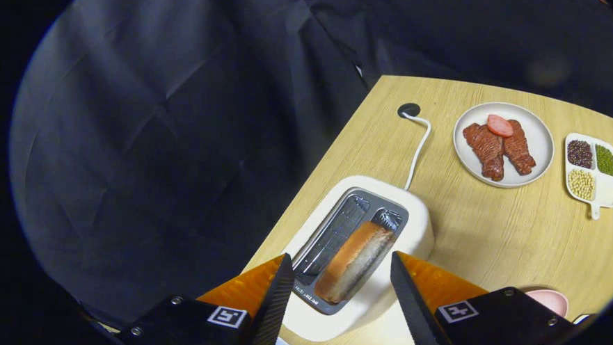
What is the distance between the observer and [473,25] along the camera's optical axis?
0.339 meters

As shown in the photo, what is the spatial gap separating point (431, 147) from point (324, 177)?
0.801 ft

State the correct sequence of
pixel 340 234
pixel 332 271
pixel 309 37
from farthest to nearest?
pixel 309 37, pixel 340 234, pixel 332 271

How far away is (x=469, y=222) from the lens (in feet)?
0.933

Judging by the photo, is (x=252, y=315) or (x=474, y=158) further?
(x=474, y=158)

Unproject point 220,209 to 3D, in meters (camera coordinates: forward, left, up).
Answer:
(0.778, 0.315, -0.152)

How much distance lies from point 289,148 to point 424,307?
0.855 meters

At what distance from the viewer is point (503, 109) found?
12.50 inches

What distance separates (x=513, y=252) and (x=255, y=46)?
91.7cm

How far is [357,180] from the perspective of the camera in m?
0.251

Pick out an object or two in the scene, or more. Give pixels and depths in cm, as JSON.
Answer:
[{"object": "toaster", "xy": [361, 252], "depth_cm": 16.0}]

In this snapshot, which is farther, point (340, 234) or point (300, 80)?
point (300, 80)

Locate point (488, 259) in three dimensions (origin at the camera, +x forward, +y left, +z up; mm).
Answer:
(233, -260, -156)

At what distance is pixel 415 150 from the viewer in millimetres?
417

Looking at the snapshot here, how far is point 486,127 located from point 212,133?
0.726 m

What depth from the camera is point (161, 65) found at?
475 mm

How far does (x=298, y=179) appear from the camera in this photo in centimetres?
98.3

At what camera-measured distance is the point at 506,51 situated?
1.076 feet
